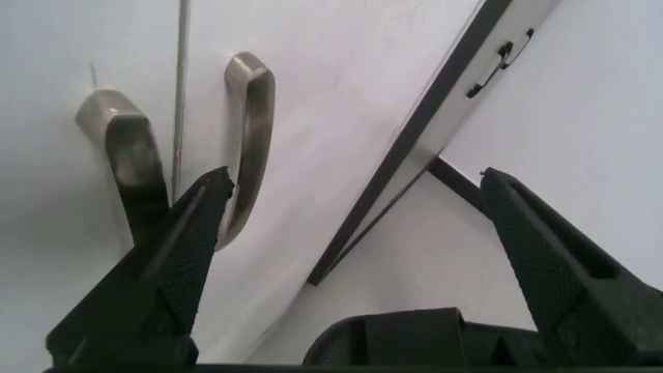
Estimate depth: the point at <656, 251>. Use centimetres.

I'd estimate 95.4 centimetres.

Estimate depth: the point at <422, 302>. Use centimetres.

I'd estimate 92.2 centimetres.

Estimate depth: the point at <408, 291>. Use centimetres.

I'd estimate 93.3 centimetres.

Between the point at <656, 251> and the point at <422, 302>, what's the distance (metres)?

Straight line: 0.699 metres.

